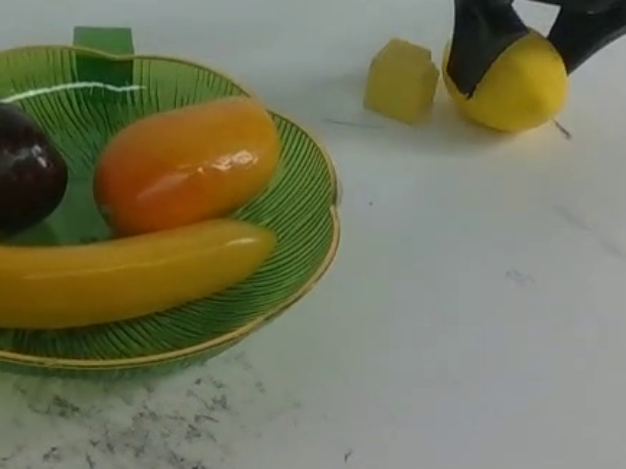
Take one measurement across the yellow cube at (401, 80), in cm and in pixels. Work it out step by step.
Real size ~ 4.8 cm
Edges: (391, 117), (412, 44)
Size in pixels = sqrt((412 - 391)**2 + (117 - 44)**2) = 76 px
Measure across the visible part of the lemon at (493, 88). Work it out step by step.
Real size ~ 7.1 cm
Edges: (452, 99), (565, 71)
Size in pixels = sqrt((565 - 452)**2 + (99 - 71)**2) = 116 px
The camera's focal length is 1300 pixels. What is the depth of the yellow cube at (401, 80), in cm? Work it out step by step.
Depth = focal length * real size / size in pixels = 1300 * 4.8 / 76 = 82.1 cm
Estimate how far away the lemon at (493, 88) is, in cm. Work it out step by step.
Depth = focal length * real size / size in pixels = 1300 * 7.1 / 116 = 79.6 cm
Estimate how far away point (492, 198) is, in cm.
76.3
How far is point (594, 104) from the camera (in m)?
0.87
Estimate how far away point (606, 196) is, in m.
0.78
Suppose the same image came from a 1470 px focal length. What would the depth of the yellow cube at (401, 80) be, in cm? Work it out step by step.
Depth = focal length * real size / size in pixels = 1470 * 4.8 / 76 = 92.8 cm
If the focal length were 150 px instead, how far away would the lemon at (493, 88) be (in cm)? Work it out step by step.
Depth = focal length * real size / size in pixels = 150 * 7.1 / 116 = 9.2 cm
